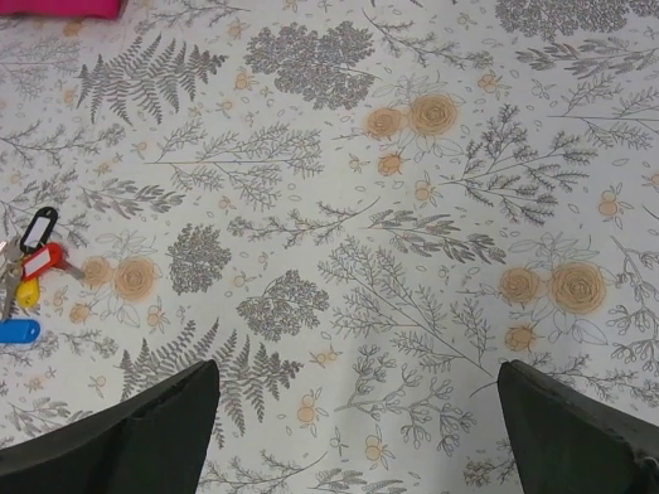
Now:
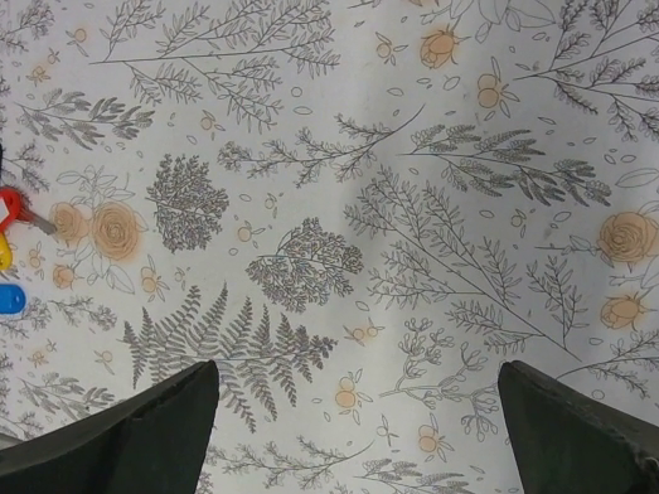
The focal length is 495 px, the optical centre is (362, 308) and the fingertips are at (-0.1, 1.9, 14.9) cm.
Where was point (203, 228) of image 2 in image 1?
[207, 276]
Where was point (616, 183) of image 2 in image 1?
[508, 249]
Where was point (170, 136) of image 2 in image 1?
[194, 212]
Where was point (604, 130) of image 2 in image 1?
[497, 216]
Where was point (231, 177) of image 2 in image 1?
[235, 240]
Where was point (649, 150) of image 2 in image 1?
[528, 229]
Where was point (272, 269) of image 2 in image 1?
[258, 307]
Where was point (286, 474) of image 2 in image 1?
[245, 488]
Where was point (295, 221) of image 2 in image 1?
[280, 272]
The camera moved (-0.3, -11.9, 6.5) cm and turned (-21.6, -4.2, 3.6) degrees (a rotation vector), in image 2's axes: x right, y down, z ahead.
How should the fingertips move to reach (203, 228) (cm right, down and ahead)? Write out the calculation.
In image 1: (207, 276)
Lens distortion: small
Corrected for the turn = (207, 276) rotated by (21.6, 4.2, -3.6) degrees = (225, 87)
Shift in y = 87 - 228 = -141 px
Pixels from centre = 87 - 308 = -221 px
Depth = (focal length * move down - pixels from centre * move ahead) / shift = (495 * (-11.9) - (-221) * 6.5) / (-141) = (-5890.5 - (-1436.5)) / (-141) = -4454 / (-141) = 31.6 cm
Right of the camera = (x - centre x) * depth / focal length = (203 - 362) * 31.6 / 495 = -10.2 cm
Down from the camera = (y - centre y) * depth / focal length = (228 - 308) * 31.6 / 495 = -5.1 cm
Offset = (right, down, depth) - fingertips = (-10.2, -5.1, 31.6) - (-0.1, 1.9, 14.9) = (-10.1, -7.0, 16.7) cm
Is that point where the fingertips would close? no
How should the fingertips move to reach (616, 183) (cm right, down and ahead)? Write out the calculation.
In image 1: (508, 249)
Lens distortion: small
Corrected for the turn = (508, 249) rotated by (21.6, 4.2, -3.6) degrees = (560, 23)
Shift in y = 23 - 183 = -160 px
Pixels from centre = 23 - 308 = -285 px
Depth = (focal length * move down - pixels from centre * move ahead) / shift = (495 * (-11.9) - (-285) * 6.5) / (-160) = (-5890.5 - (-1852.5)) / (-160) = -4038 / (-160) = 25.2 cm
Right of the camera ≈ 13.1 cm
Down from the camera ≈ -6.4 cm
Offset = (right, down, depth) - fingertips = (13.1, -6.4, 25.2) - (-0.1, 1.9, 14.9) = (13.2, -8.3, 10.3) cm
Is that point where the fingertips would close? no
